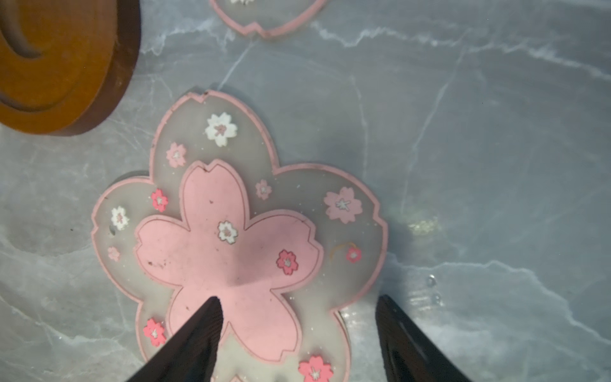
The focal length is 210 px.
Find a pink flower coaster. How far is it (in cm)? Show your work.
Pixel: (204, 239)
Endpoints: (98, 200), (372, 283)
Size in pixels = √((372 - 98)² + (283 - 200)²) = 286 px
True size ≈ 15.0 cm
Depth = focal length · true size / size in pixels = 210 · 15.0 / 286 = 11.0 cm
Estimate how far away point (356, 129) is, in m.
0.089
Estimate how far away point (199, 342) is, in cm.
7.5
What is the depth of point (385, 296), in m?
0.090
